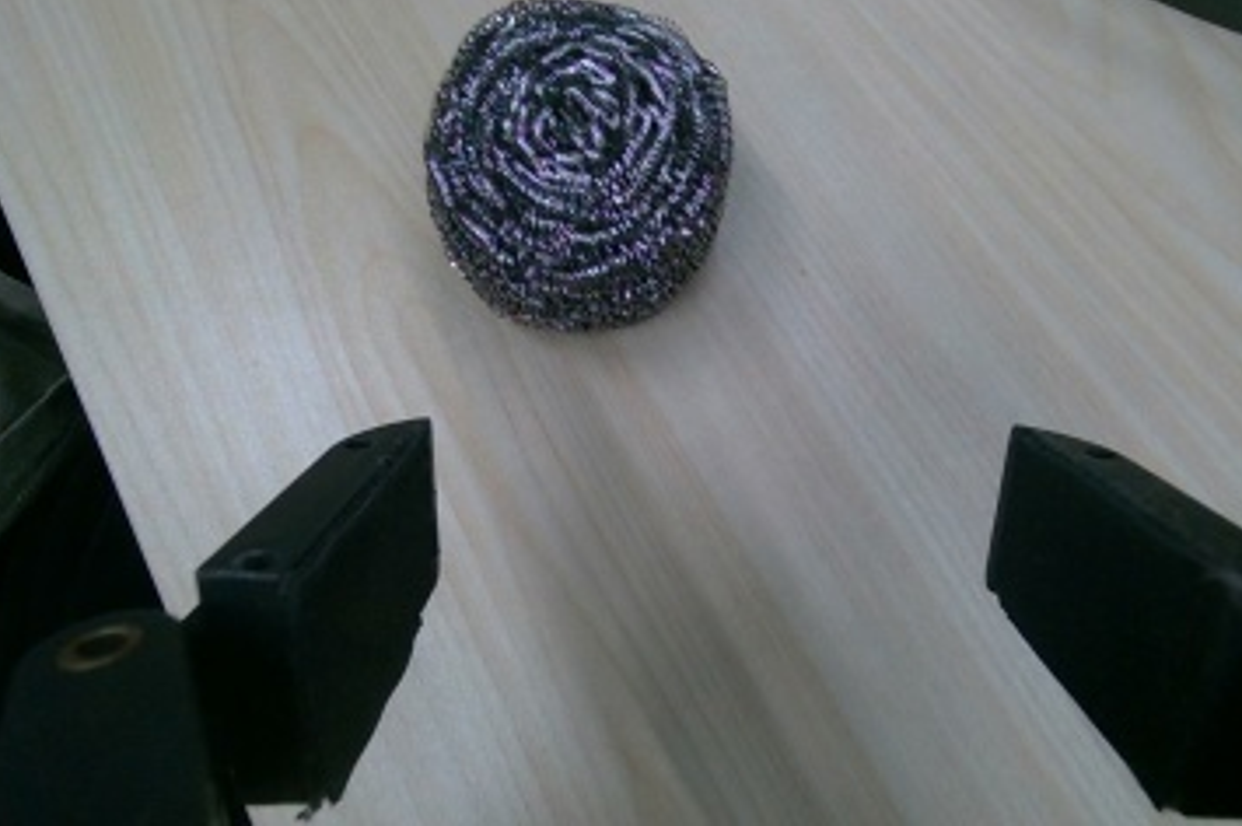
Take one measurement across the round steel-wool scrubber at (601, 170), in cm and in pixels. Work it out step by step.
True span ≈ 5.4 cm
Edge pixels: (429, 139), (722, 192)
Apparent span = √((722 - 429)² + (192 - 139)²) = 298 px
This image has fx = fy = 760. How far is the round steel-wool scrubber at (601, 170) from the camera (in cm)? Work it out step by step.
Depth = focal length · true span / apparent span = 760 · 5.4 / 298 = 13.8 cm
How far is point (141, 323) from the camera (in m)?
0.166
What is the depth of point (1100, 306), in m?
0.164
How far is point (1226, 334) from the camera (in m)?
0.162
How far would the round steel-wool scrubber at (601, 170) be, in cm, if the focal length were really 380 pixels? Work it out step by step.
Depth = focal length · true span / apparent span = 380 · 5.4 / 298 = 6.9 cm
